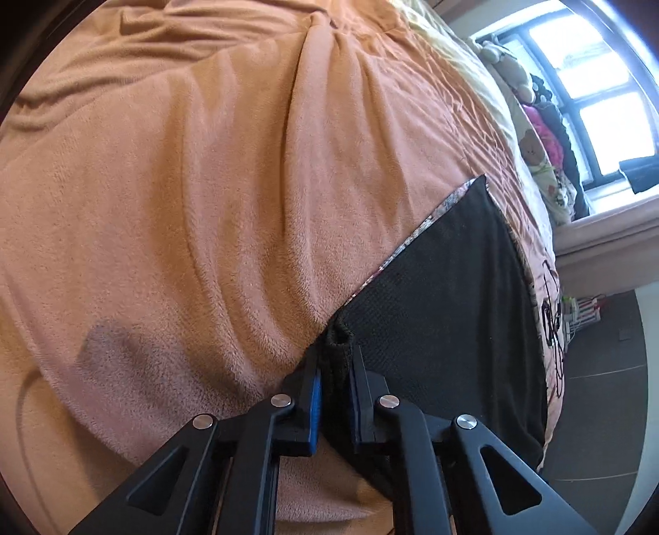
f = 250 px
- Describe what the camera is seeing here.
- A black two-jaw gripper is at a piece of black fabric lying on a fuzzy peach blanket, with a bright window and a pile of soft items in the background.
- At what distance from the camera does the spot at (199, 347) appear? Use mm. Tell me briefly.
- Maybe 81 millimetres.
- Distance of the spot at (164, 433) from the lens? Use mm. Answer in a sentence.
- It's 64 millimetres away.
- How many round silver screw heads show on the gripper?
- Four
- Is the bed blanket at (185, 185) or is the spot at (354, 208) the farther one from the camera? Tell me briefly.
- the spot at (354, 208)
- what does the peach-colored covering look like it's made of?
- Soft, fleecy fabric
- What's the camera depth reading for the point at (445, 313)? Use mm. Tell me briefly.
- 166 millimetres, roughly.
